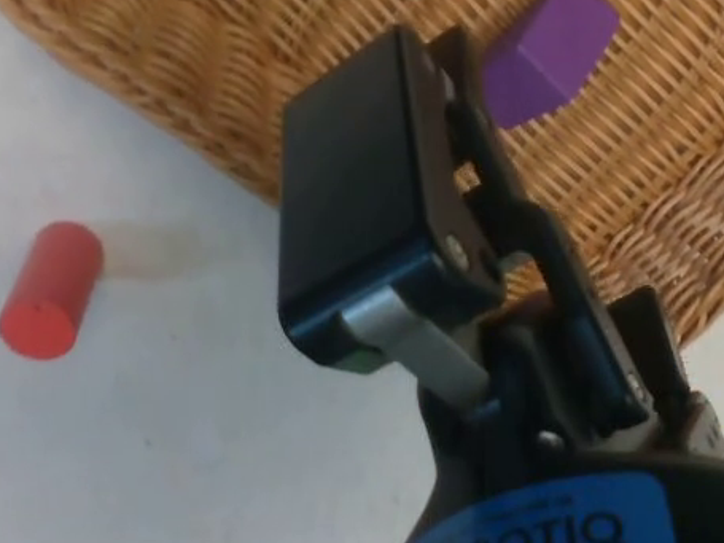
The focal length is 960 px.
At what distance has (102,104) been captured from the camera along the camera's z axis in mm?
391

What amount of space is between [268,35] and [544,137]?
115mm

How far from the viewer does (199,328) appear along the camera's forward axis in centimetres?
45.2

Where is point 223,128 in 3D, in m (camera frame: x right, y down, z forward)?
(-0.046, -0.048, 0.329)

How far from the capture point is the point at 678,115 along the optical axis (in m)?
0.39

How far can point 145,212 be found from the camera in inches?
16.46

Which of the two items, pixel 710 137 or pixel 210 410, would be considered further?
pixel 210 410

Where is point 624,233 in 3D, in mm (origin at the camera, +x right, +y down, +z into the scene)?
(112, -16, 412)

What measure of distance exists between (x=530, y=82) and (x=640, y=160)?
0.250 ft

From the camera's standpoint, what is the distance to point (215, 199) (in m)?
0.42

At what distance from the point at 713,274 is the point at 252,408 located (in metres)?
0.23

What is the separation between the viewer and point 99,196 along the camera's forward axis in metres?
0.41

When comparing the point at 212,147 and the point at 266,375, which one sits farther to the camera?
the point at 266,375

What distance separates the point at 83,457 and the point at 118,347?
7.4cm

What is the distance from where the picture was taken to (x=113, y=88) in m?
0.32

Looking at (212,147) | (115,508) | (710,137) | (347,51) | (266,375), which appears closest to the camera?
(212,147)

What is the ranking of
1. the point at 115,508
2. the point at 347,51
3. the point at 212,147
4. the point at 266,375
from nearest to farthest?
the point at 212,147 → the point at 347,51 → the point at 266,375 → the point at 115,508

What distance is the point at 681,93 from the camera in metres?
0.38

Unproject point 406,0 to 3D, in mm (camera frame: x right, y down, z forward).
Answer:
(16, -97, 357)

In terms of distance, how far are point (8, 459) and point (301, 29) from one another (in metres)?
0.27

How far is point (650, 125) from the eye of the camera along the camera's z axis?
1.267 feet

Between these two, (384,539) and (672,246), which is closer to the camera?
(672,246)

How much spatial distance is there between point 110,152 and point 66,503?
0.680 feet
